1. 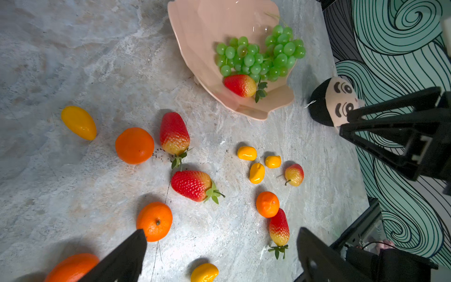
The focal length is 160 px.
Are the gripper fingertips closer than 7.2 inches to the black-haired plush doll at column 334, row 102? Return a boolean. false
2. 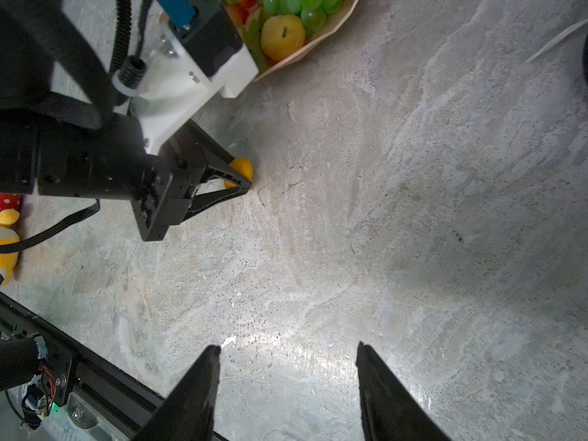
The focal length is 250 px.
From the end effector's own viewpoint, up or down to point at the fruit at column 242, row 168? up
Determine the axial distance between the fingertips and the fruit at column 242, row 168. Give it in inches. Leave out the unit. 7.4
